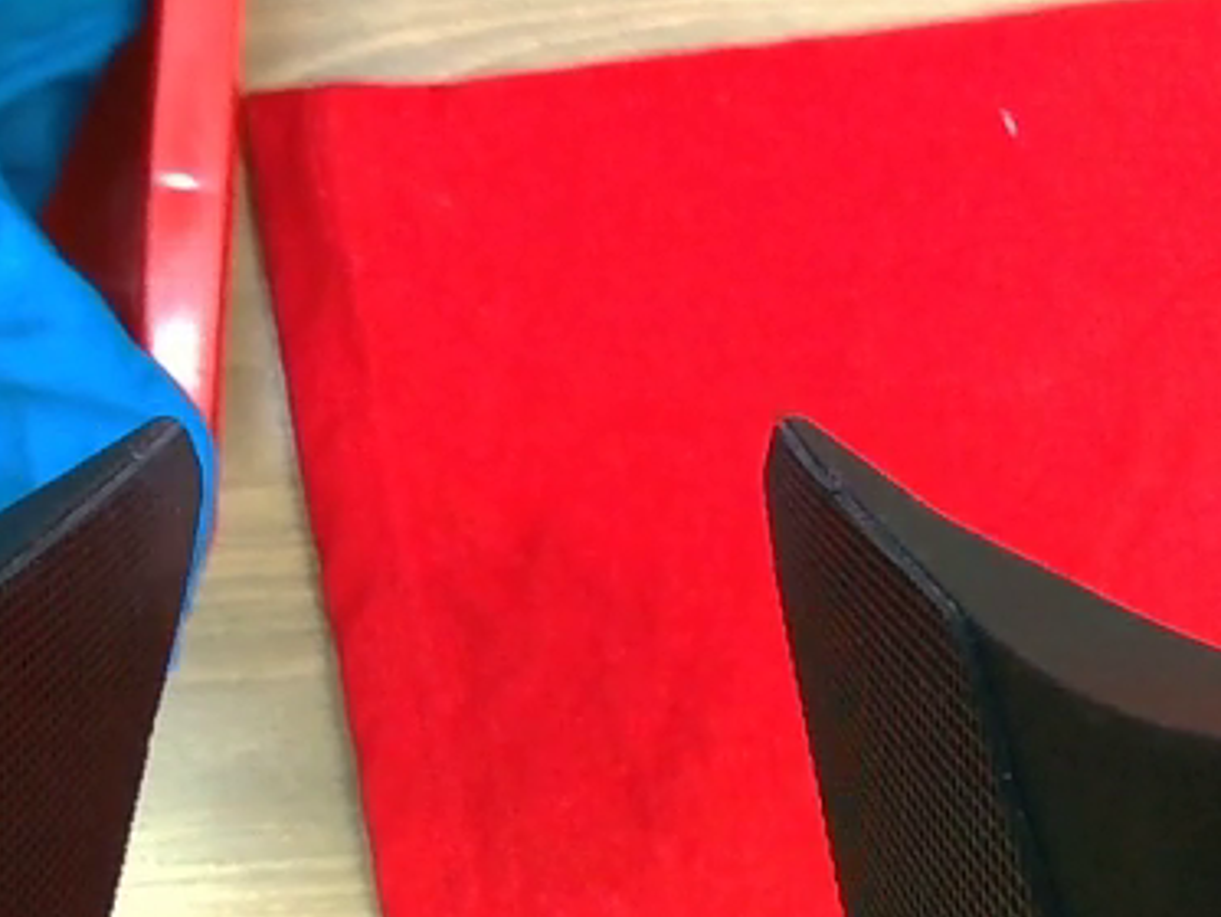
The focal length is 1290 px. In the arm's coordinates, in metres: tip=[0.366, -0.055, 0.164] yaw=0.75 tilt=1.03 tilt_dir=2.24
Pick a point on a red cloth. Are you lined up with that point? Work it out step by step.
Red cloth: at (1180, 286)
Going straight down, the gripper lands at: (413, 462)
Offset right in the image ≈ 0.192 m
Offset up in the image ≈ 0.044 m
Image right, in the arm's axes = (cos(yaw), sin(yaw)) = (cos(0.75), sin(0.75)) = (0.732, 0.682)
Image up, in the arm's axes = (-sin(yaw), cos(yaw)) = (-0.682, 0.732)
Move = offset right * image right + offset up * image up = 0.192 * (0.732, 0.682) + 0.044 * (-0.682, 0.732) = (0.111, 0.163) m
New position = tip + move = (0.366, -0.055) + (0.111, 0.163) = (0.477, 0.108) m
Length of the move = sqrt(0.111^2 + 0.163^2) = 0.197 m
Lined up (within 0.02 m)? 0.197 >= 0.02, so no
